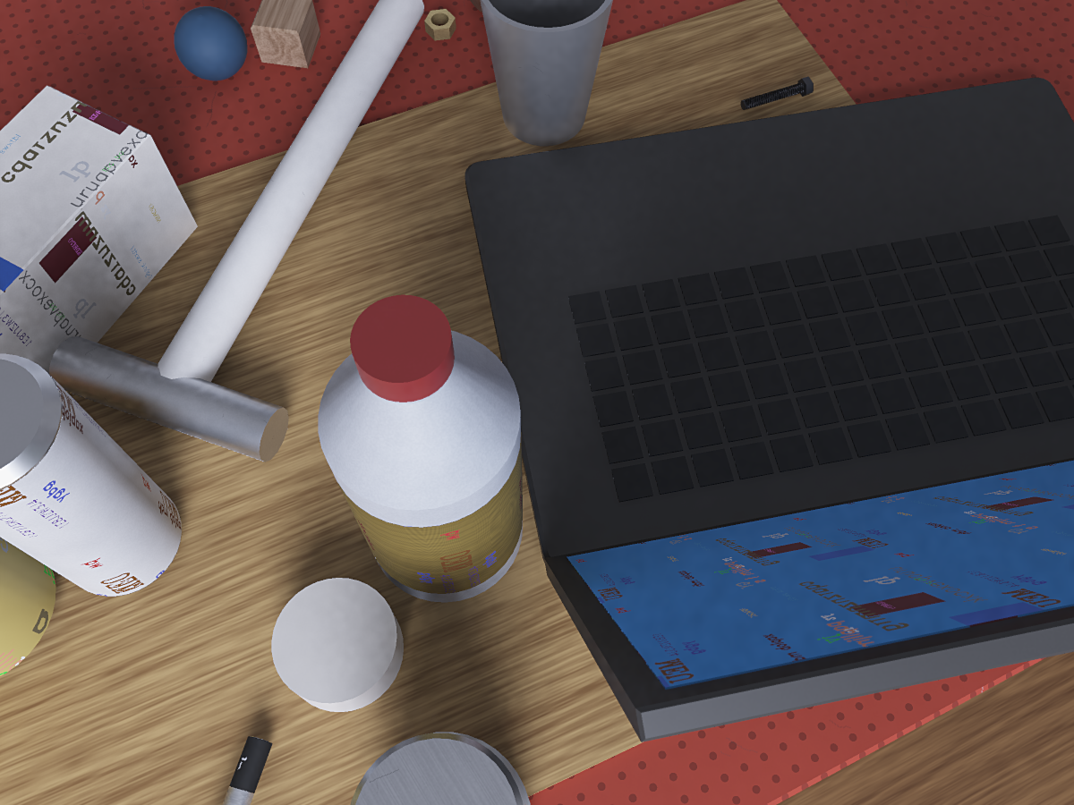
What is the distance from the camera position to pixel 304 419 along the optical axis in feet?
1.534

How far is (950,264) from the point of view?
1.624ft

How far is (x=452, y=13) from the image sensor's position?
1.936 feet

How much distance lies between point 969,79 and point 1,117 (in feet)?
1.845

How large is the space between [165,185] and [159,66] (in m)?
0.136

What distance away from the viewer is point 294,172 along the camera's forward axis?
50.1 cm

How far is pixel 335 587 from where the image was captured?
1.336ft

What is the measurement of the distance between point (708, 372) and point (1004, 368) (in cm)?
14.4

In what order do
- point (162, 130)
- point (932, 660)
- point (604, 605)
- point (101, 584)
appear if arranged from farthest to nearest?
point (162, 130) → point (101, 584) → point (604, 605) → point (932, 660)

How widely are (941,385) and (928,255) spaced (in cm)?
7.5

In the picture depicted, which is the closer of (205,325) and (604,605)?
(604,605)

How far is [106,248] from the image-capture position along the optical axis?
459 mm

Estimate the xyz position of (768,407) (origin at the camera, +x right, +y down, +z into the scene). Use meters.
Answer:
(0.110, 0.002, 0.458)

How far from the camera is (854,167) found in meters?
0.522

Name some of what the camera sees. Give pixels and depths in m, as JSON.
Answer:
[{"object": "bolt", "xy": [800, 88], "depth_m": 0.553}, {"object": "laptop", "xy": [797, 395], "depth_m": 0.462}]

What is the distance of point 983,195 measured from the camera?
51.4 centimetres

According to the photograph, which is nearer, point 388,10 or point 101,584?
point 101,584

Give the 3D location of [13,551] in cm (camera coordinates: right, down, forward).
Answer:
(-21.3, 6.1, 39.4)
